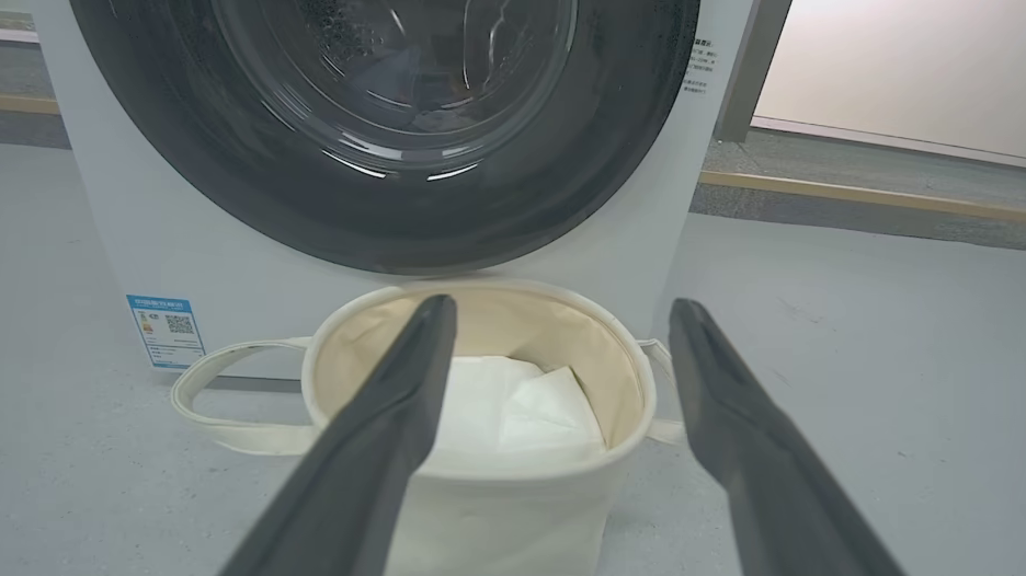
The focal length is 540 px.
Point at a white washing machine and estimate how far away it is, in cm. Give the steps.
Pixel: (331, 145)
Endpoints: (65, 120), (715, 120)
Span in the image = 715 - 65 = 650 px
Actual span ≈ 60.8 cm
Distance = focal length * actual span / span in the image = 540 * 60.8 / 650 = 50.5 cm
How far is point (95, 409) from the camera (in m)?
0.650
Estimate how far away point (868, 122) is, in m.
1.758
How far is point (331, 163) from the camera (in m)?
0.515
